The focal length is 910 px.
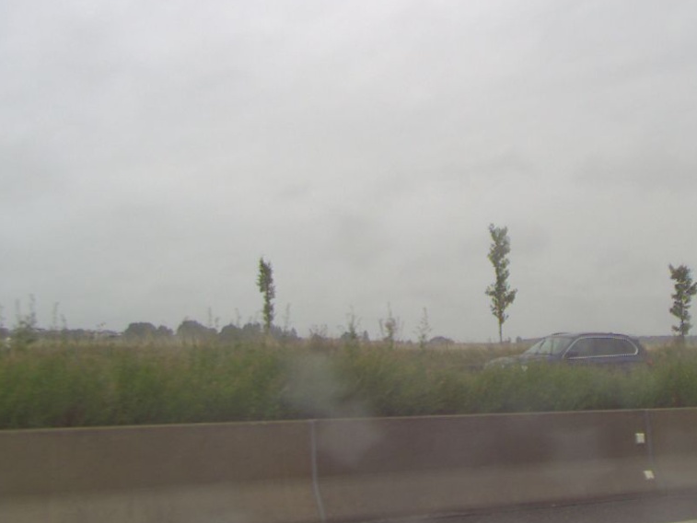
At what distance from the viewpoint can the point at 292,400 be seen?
7419mm

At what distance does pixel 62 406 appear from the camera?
22.2ft

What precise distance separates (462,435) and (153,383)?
2.62 m

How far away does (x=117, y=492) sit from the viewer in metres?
6.51

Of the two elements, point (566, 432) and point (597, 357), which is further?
point (597, 357)

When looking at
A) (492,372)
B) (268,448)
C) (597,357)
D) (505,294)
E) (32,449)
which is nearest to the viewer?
(32,449)

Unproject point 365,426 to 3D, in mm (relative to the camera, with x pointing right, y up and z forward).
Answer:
(144, -1298, 7361)

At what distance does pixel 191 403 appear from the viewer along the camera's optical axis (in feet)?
23.0

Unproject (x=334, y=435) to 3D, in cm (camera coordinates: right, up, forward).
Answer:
(-10, -134, 726)

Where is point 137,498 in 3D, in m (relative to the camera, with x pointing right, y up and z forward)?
(-1.47, -1.61, 6.49)

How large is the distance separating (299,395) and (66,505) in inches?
78.0

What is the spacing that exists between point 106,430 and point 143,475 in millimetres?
401

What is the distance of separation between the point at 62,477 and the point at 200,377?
1344 millimetres

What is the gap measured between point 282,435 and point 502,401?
2419 mm

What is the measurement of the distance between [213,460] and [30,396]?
1.35 metres

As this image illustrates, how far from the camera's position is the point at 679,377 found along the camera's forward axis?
30.8 feet

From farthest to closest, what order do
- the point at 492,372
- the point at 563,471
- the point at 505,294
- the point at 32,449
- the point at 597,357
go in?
the point at 505,294 → the point at 597,357 → the point at 492,372 → the point at 563,471 → the point at 32,449

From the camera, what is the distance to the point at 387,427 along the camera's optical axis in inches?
293

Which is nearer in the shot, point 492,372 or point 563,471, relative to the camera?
point 563,471

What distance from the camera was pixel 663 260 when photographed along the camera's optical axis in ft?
136

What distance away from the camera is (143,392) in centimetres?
705

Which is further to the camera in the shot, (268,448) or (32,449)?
(268,448)

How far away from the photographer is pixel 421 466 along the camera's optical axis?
7.49m
